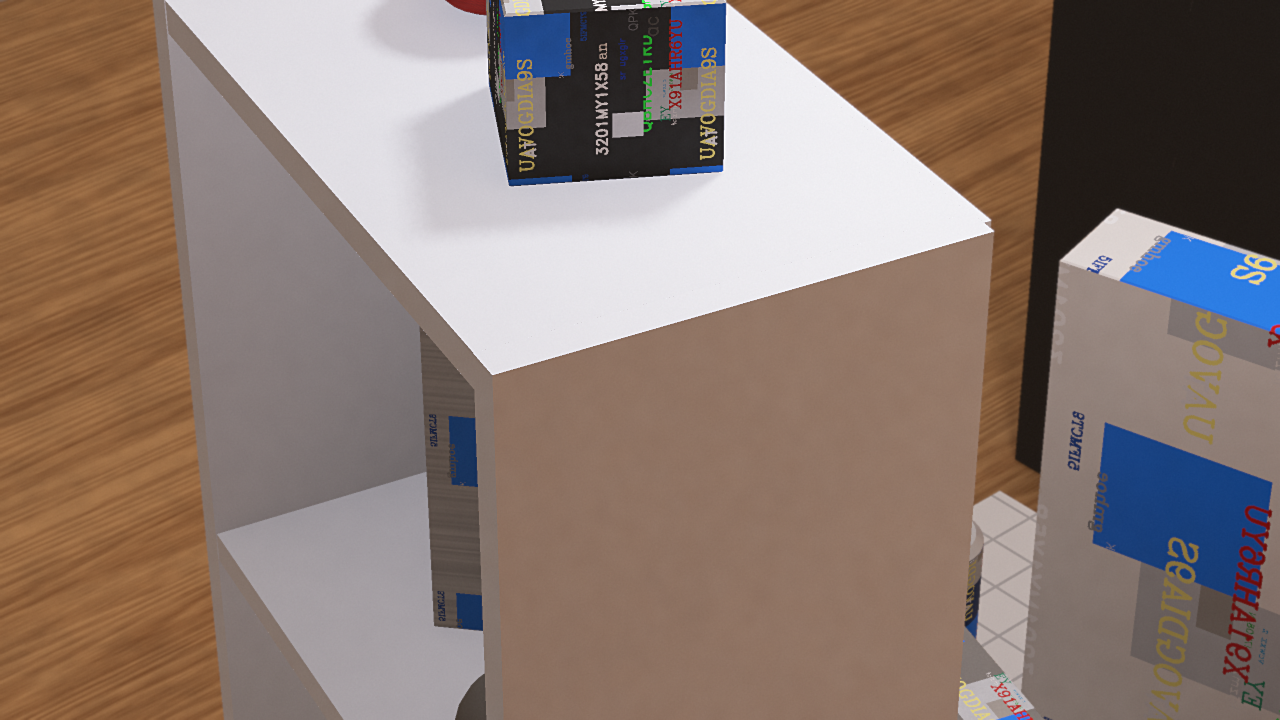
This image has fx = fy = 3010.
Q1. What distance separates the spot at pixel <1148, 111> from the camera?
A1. approximately 2.82 m

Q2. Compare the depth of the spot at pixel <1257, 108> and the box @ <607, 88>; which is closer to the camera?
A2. the box @ <607, 88>

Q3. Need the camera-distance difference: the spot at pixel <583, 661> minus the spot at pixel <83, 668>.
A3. approximately -1.88 m

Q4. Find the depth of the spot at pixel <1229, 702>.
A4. approximately 1.44 m

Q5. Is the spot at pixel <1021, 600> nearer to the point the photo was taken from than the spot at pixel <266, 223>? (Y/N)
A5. N

